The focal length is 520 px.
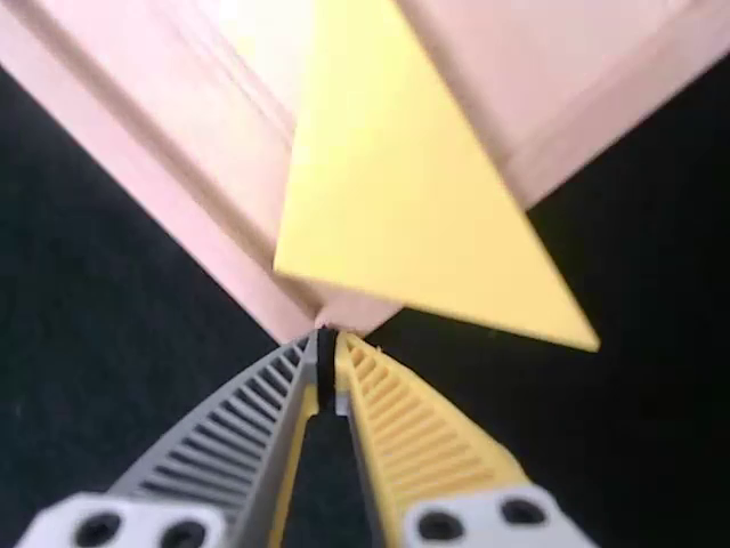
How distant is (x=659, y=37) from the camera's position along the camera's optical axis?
105mm

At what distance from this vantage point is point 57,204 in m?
0.12

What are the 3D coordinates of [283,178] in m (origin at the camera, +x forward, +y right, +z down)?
(0.115, -0.015, -0.020)

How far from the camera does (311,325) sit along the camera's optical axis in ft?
0.39

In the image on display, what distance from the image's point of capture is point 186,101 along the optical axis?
111 millimetres

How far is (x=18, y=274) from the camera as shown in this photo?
0.12m

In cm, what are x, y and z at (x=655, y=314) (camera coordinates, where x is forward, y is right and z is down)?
(12.1, 7.0, 1.1)

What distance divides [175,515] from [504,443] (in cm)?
8.8

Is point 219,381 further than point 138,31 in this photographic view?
Yes

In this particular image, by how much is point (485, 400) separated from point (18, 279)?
0.381 ft

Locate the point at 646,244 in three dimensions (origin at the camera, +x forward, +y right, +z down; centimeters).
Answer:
(11.7, 6.6, -0.5)

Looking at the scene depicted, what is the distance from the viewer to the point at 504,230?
0.10m

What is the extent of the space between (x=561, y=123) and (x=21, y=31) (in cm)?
11.3

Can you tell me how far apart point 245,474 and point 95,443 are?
0.241 feet

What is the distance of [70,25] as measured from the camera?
0.11 metres

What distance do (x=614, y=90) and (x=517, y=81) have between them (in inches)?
0.79

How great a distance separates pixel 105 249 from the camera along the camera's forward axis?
0.399 feet

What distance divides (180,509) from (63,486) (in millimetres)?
90

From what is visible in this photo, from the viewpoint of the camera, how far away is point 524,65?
108 millimetres

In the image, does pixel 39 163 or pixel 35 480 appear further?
pixel 35 480
